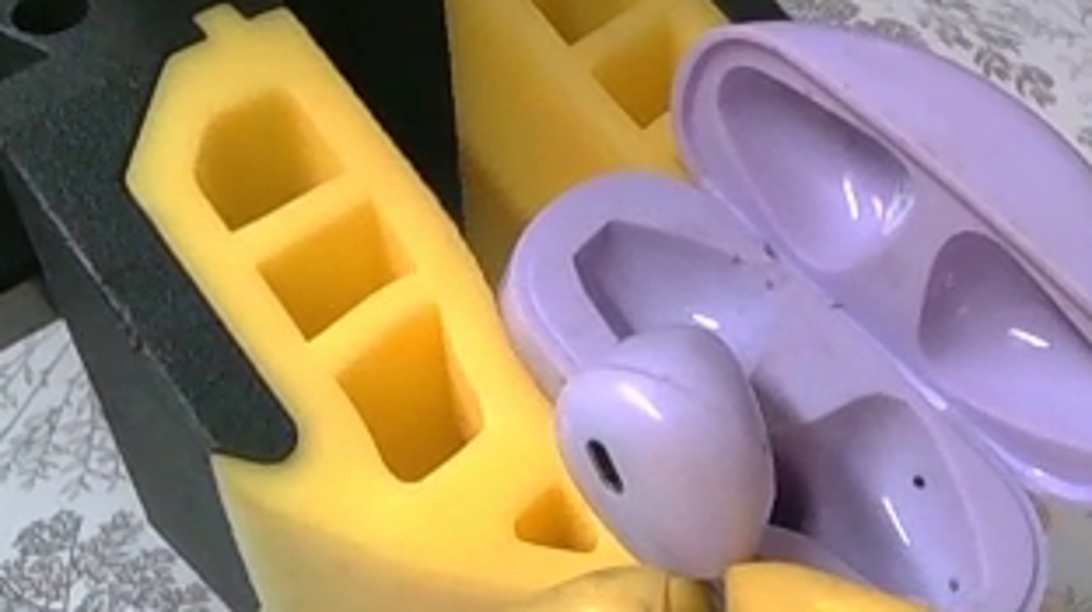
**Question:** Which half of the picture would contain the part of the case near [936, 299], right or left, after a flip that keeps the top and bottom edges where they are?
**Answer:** left

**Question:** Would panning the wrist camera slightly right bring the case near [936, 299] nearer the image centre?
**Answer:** yes

